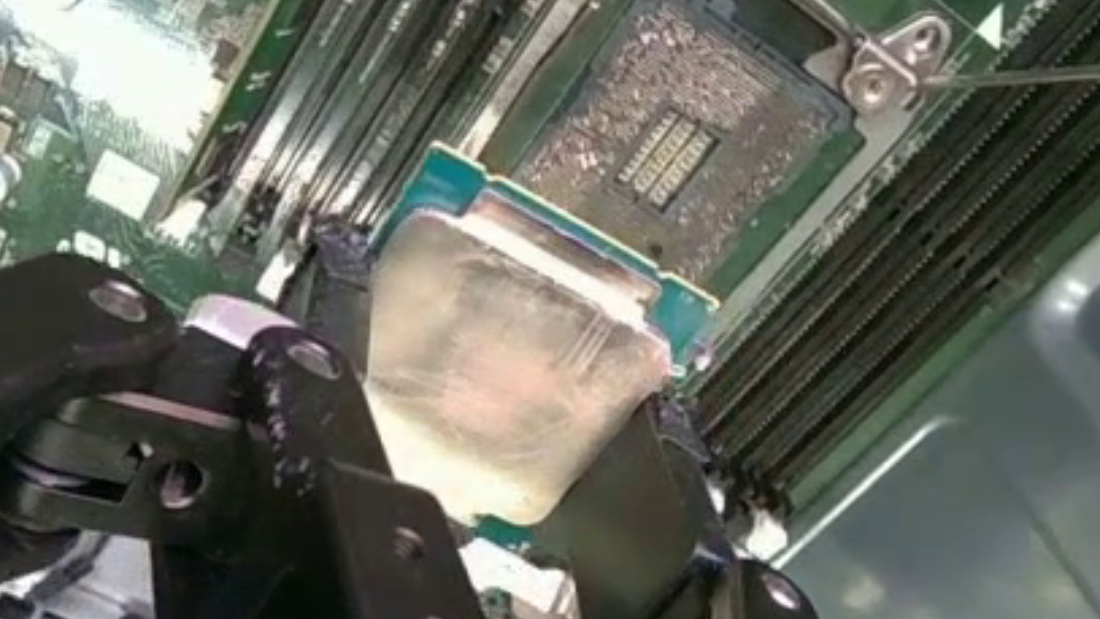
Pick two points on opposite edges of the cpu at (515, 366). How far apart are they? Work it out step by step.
Physical span: about 4.0 cm
Endpoints: (371, 284), (620, 426)
Span in pixels = sqrt((620 - 371)^2 + (426 - 284)^2) = 287 px
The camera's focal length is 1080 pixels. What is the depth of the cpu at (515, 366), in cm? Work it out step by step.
Distance = focal length * physical span / span in pixels = 1080 * 4.0 / 287 = 15.1 cm
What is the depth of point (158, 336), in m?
0.103
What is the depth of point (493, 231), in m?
0.137
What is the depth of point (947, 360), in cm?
25.1
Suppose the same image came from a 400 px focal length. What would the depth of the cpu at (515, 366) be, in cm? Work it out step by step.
Distance = focal length * physical span / span in pixels = 400 * 4.0 / 287 = 5.6 cm
